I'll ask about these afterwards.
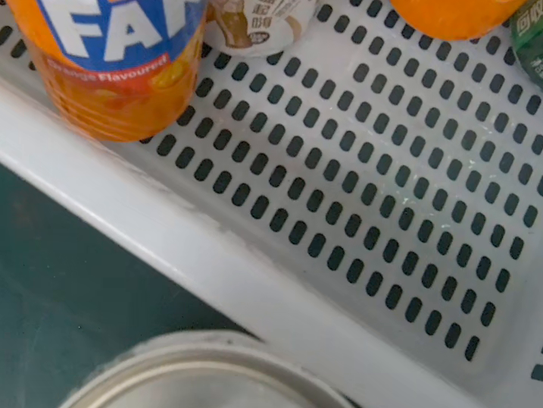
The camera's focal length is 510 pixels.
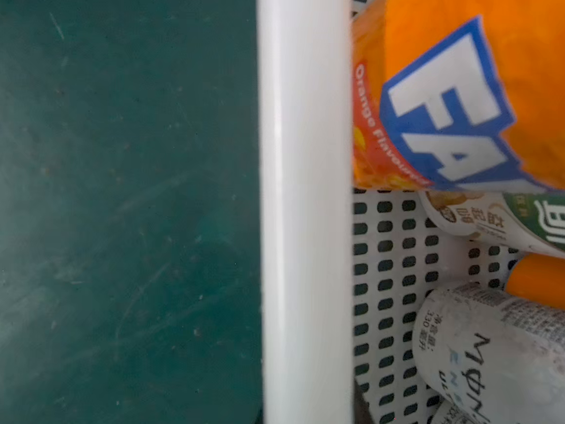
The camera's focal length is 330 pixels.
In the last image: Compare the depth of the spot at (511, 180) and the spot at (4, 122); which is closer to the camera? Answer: the spot at (511, 180)
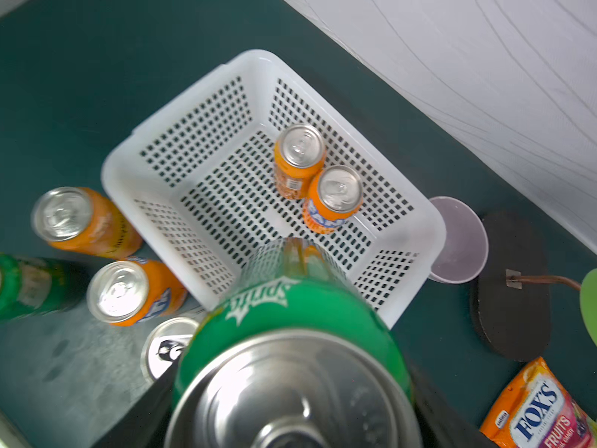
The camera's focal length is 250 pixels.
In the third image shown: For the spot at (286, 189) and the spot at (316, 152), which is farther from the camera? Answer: the spot at (286, 189)
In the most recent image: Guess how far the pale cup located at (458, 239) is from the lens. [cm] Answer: 40.2 cm
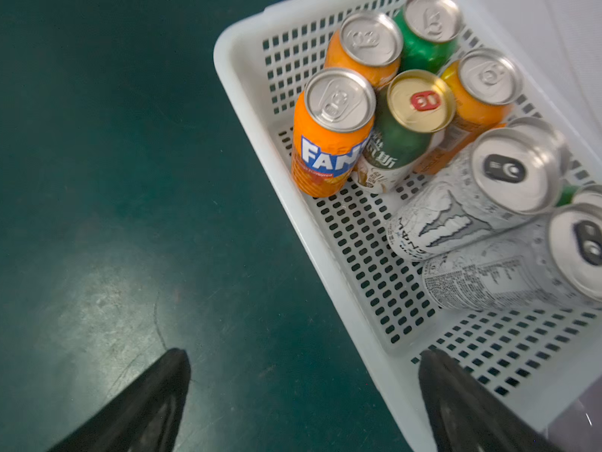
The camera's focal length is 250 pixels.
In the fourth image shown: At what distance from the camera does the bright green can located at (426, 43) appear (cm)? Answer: 23.3 cm
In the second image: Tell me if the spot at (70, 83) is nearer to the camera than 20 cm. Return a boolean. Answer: true
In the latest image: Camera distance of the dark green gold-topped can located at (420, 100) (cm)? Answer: 21.0 cm
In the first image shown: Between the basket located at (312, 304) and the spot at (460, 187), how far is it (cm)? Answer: 16.0 cm
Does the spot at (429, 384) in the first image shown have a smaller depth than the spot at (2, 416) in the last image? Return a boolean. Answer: true
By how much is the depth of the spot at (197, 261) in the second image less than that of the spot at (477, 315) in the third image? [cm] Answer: 25.1 cm
